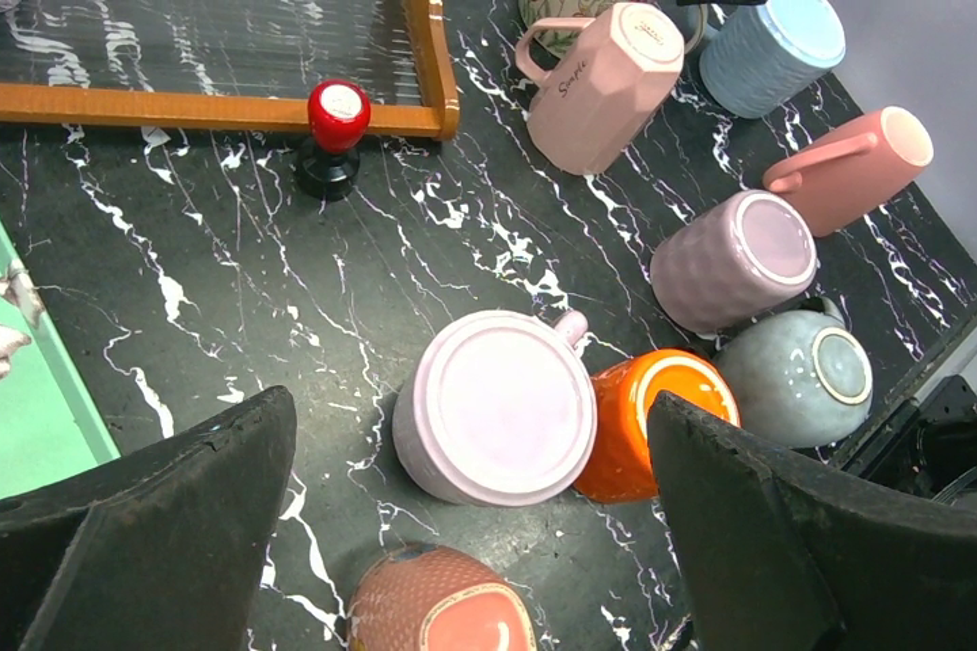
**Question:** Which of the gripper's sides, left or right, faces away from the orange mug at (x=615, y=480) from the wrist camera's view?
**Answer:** left

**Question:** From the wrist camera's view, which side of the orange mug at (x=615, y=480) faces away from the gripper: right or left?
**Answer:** right

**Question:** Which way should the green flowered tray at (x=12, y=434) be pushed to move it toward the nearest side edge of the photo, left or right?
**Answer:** left

